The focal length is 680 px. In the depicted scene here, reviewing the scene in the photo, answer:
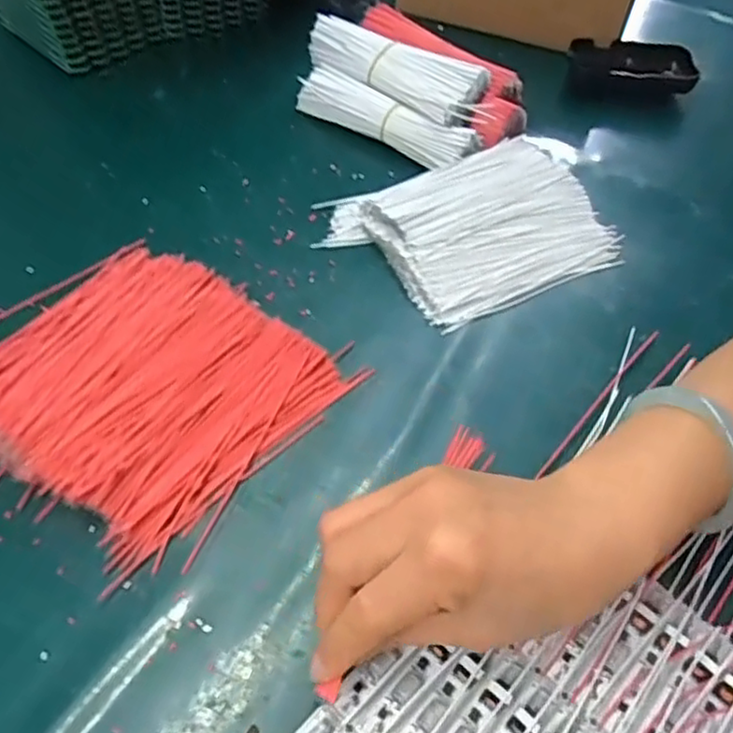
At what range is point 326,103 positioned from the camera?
0.530m

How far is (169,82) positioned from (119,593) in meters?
0.449

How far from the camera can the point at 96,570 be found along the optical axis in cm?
32.3

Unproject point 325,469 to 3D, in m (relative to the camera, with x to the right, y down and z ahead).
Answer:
(-0.022, 0.055, 0.365)

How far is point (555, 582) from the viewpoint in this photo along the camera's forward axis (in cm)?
25.0

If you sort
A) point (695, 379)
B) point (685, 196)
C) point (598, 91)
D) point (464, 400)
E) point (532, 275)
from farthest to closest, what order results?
point (598, 91), point (685, 196), point (532, 275), point (464, 400), point (695, 379)

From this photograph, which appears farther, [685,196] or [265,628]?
[685,196]

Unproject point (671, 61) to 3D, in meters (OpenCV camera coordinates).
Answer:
(0.271, -0.271, 0.587)

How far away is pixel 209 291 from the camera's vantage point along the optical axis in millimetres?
405

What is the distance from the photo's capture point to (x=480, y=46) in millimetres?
603

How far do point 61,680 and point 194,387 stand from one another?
149 millimetres

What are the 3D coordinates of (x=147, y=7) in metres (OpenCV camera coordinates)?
(-0.188, -0.308, 0.581)

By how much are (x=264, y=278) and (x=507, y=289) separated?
0.160 m

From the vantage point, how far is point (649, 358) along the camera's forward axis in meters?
0.414

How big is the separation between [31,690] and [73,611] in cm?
3.4

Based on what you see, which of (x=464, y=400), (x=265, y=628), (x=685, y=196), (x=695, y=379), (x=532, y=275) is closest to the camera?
(x=265, y=628)

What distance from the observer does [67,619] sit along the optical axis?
12.23 inches

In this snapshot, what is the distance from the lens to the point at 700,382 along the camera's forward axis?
0.347m

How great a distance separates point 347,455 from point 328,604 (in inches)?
4.33

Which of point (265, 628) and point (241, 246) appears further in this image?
point (241, 246)

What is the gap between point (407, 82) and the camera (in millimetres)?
520

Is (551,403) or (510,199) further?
(510,199)

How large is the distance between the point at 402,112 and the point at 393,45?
0.223 ft
